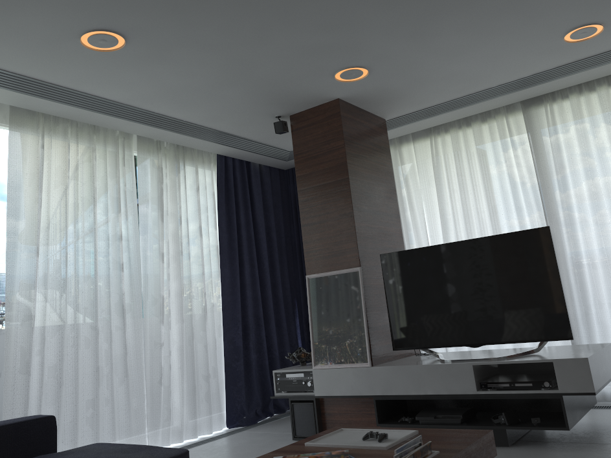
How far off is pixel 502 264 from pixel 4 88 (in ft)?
11.4

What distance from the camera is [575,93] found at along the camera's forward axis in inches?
190

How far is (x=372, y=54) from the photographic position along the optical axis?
3.77 meters

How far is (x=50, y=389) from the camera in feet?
13.1

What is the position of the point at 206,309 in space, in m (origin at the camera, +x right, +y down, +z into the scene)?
(-0.89, 0.72, 5.22)

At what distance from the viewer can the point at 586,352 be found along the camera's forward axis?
11.8 feet

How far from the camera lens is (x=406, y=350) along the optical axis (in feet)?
15.2

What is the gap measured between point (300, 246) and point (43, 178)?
9.85 feet

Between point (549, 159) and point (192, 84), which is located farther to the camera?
point (549, 159)

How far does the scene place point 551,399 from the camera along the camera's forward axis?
387cm

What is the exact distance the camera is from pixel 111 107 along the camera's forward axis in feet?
13.7

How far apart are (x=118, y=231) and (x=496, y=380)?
2.98m

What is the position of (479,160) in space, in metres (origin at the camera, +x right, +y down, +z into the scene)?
(1.62, -0.64, 5.30)

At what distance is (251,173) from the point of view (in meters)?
6.05

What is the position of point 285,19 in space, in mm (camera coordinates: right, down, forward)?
(-113, -1203, 3182)

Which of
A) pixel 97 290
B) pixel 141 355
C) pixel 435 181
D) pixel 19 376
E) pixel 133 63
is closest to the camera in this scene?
pixel 133 63

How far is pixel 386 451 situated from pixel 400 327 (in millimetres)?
1917

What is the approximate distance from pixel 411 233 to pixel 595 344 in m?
2.06

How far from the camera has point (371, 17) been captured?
3264 millimetres

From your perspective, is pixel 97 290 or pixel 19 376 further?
pixel 97 290

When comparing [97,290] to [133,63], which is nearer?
[133,63]

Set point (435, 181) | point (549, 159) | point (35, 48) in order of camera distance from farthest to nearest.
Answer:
point (435, 181) → point (549, 159) → point (35, 48)

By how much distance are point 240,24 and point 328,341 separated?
240cm
